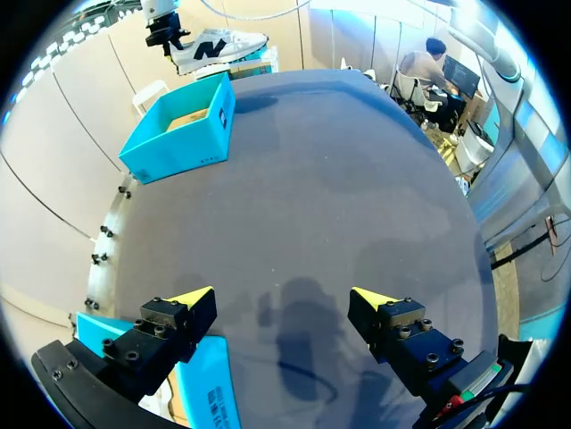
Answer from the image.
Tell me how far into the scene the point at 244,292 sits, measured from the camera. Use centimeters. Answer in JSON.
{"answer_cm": 30.6}
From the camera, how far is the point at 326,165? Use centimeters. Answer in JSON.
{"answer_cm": 42.1}
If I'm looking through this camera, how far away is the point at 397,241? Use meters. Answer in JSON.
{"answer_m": 0.319}
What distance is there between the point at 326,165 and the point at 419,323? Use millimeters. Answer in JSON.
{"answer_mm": 401}
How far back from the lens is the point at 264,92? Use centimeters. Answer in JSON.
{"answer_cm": 64.7}
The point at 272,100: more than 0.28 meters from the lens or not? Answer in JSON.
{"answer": true}
